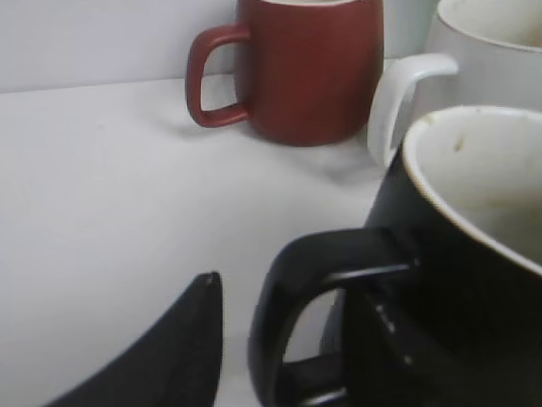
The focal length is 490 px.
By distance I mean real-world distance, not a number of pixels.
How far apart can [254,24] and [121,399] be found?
0.721 feet

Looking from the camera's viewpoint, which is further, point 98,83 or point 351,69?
point 98,83

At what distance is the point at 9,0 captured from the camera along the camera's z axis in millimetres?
312

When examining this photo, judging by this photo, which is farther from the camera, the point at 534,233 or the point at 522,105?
the point at 522,105

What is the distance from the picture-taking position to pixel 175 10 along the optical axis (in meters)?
0.334

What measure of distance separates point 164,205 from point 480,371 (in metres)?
0.178

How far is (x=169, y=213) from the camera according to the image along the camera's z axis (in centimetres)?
24.5

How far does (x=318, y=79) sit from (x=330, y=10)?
0.115 feet

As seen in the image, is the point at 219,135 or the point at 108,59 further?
the point at 108,59

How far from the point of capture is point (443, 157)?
5.75 inches

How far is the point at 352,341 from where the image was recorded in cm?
10.6

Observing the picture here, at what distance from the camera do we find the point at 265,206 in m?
0.247

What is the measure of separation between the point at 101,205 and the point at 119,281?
0.054 metres

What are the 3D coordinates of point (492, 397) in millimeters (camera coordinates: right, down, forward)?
(31, 27, 72)

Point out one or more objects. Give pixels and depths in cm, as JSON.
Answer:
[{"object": "cup", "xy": [471, 284], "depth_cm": 9.9}]

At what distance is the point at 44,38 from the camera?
1.086 ft

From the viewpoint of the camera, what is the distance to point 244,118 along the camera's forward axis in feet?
0.945

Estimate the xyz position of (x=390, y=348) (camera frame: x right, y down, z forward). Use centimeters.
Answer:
(2.0, 2.4, 8.5)
